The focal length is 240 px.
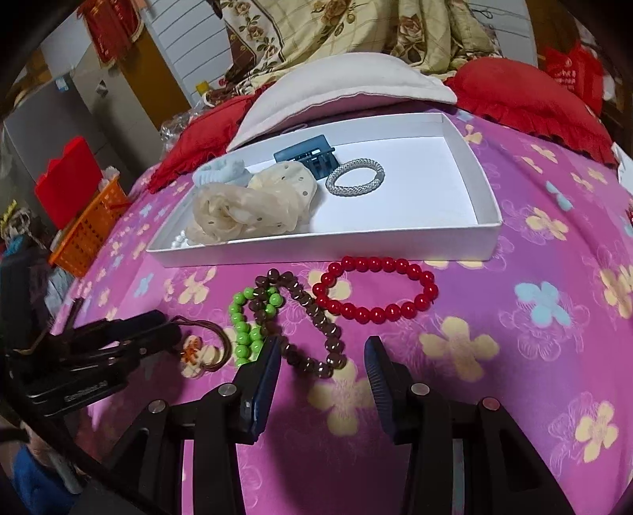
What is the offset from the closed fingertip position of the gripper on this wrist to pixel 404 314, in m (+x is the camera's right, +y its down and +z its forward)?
(0.048, -0.018, 0.003)

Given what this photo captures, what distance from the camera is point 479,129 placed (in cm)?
22.0

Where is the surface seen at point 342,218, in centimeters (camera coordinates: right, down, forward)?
(2.0, -5.3, 20.0)

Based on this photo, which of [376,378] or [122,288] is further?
[122,288]

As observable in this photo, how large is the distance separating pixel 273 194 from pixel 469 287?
156 millimetres

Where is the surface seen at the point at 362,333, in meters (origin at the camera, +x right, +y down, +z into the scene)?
(0.026, 0.030, 0.138)

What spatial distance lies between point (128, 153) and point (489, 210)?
202.2 cm

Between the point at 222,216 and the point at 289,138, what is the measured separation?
0.670ft

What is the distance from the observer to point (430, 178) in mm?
198

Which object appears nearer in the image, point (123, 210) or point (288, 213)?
point (288, 213)

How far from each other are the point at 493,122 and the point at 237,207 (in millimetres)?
384

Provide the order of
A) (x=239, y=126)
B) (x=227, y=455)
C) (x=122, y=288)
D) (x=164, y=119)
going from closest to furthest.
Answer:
(x=227, y=455) < (x=122, y=288) < (x=239, y=126) < (x=164, y=119)

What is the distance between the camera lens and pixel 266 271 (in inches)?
7.61

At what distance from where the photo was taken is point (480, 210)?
0.481 ft

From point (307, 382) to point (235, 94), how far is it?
0.99m

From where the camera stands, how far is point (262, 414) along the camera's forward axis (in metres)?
0.07

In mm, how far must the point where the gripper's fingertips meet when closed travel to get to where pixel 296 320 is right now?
34

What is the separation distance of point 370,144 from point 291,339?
0.25 meters

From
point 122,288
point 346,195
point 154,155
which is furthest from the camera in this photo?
point 154,155

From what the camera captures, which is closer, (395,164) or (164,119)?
(395,164)

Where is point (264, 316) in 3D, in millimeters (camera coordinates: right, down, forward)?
(-36, 24, 160)

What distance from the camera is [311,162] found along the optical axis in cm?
22.9

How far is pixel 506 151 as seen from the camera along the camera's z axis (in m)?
0.18

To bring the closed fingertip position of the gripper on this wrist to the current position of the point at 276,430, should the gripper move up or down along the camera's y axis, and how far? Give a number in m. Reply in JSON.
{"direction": "down", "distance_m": 0.048}

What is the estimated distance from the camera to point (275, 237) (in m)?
0.16

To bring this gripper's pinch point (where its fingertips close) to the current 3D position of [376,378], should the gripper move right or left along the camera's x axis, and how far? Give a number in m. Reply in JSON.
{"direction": "right", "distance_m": 0.023}

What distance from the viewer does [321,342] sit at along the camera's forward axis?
143 mm
